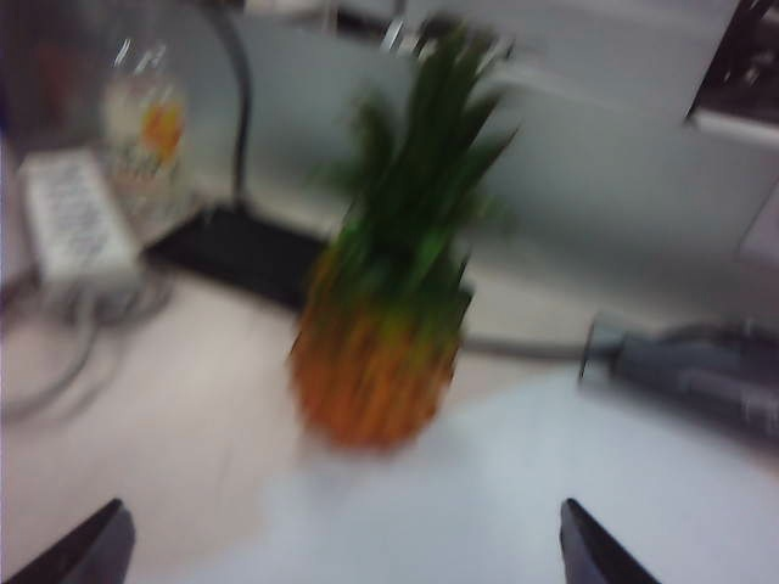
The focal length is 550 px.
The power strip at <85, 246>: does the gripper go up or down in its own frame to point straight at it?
Down.
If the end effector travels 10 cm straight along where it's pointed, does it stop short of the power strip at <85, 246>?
yes
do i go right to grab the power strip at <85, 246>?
no
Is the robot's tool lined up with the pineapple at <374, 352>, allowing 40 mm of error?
no
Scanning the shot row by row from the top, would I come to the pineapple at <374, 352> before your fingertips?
Yes.
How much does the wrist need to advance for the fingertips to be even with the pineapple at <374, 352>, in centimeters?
Approximately 15.5 cm.
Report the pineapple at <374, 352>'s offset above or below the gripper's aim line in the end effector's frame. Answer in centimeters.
Down 8.8 cm.
